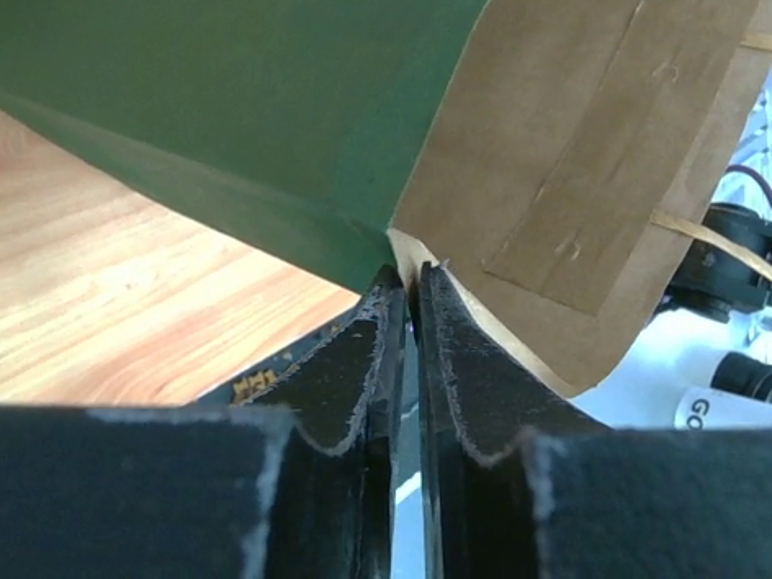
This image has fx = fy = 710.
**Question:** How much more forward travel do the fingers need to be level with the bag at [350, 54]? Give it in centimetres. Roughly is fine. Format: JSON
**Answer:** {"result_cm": 3}

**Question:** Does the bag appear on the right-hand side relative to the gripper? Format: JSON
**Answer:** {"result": false}

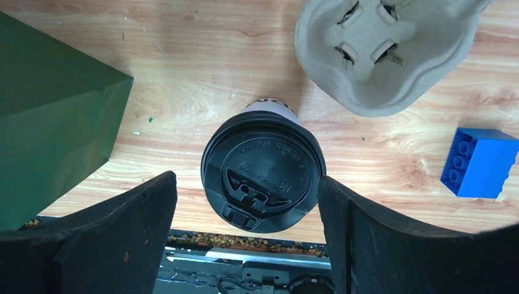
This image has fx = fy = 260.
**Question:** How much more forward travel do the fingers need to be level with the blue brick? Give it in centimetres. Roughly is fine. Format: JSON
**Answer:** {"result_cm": 7}

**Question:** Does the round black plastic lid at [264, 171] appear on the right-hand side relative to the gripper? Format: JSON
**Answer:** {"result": true}

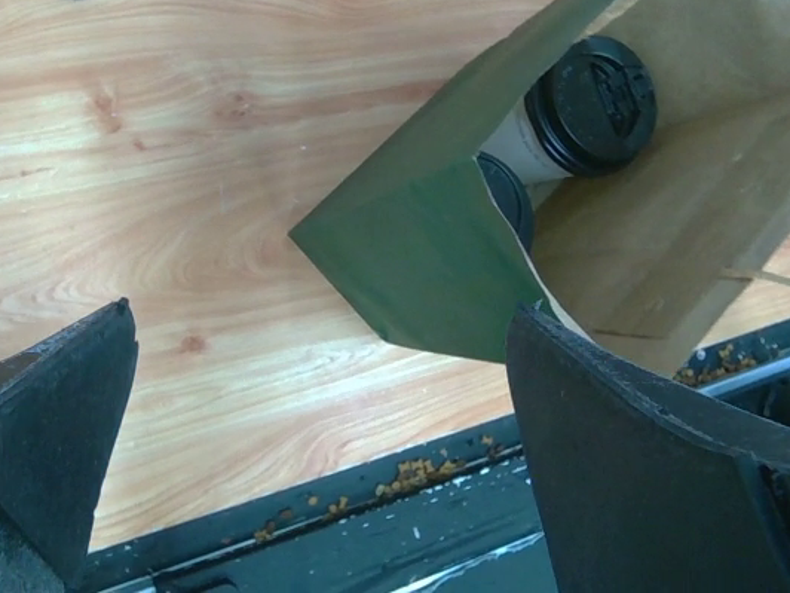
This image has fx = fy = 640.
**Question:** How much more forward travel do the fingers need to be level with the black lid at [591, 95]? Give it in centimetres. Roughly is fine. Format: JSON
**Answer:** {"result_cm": 23}

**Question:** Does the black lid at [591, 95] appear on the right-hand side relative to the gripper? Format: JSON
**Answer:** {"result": true}

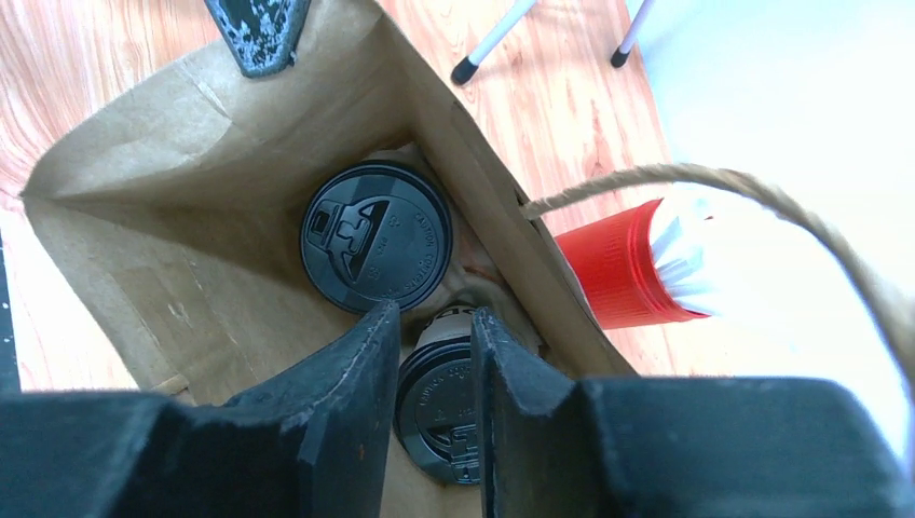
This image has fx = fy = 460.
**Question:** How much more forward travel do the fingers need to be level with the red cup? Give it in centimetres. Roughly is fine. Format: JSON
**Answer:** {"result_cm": 17}

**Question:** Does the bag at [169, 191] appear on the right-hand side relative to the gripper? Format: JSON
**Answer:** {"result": false}

